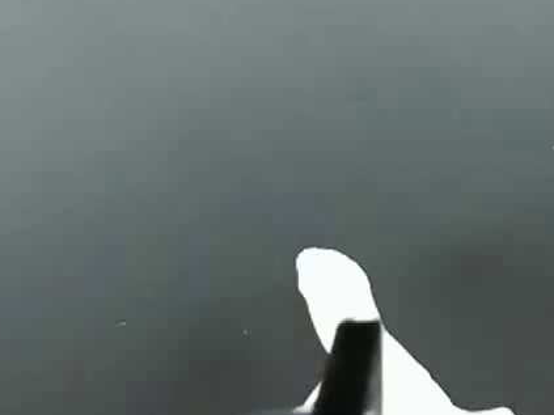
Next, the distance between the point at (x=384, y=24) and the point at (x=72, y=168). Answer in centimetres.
16.7

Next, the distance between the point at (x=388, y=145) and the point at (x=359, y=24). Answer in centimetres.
6.2

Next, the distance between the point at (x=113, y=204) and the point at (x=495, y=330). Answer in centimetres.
20.8

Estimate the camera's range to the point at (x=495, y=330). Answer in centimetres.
51.2

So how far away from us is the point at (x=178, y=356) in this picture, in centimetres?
51.0

